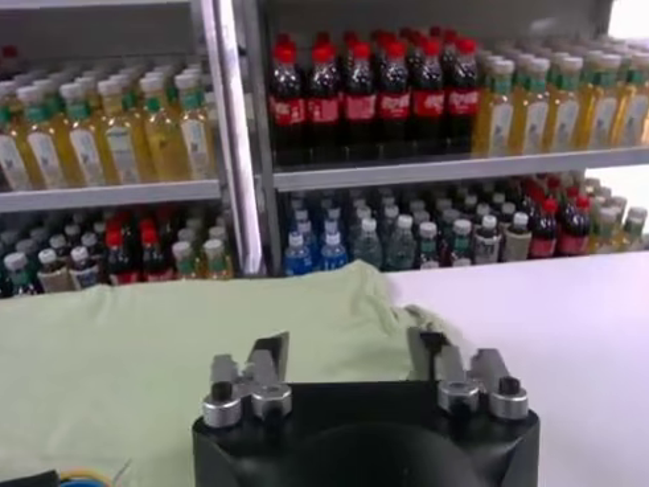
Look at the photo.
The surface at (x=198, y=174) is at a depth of 897 millimetres.
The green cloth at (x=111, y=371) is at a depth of 312 millimetres.
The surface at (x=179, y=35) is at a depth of 1076 millimetres.
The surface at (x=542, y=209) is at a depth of 978 millimetres.
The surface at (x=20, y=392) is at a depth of 299 millimetres.
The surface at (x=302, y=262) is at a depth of 978 millimetres.
